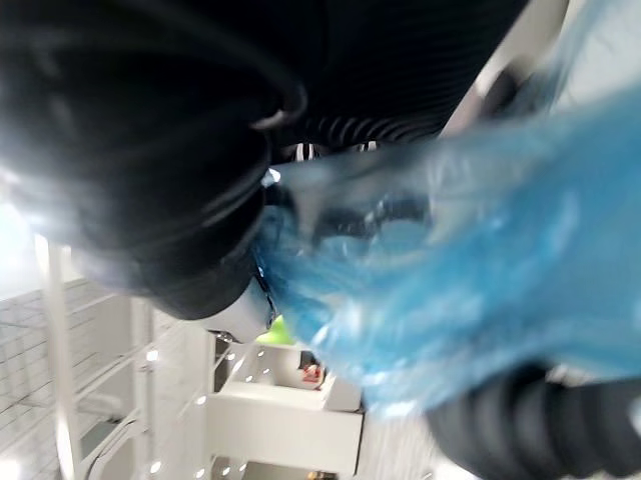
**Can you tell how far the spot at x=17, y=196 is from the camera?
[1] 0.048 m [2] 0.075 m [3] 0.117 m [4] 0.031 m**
[1]

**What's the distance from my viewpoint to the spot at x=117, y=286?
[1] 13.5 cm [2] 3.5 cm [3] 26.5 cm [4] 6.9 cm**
[4]

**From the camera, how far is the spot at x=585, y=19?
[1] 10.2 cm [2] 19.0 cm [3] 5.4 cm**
[2]

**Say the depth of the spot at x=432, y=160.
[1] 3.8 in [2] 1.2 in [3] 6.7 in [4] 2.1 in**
[1]

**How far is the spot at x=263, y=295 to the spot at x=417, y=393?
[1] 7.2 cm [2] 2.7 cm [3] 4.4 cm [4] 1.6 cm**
[1]

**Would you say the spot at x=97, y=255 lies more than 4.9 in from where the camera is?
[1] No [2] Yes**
[1]

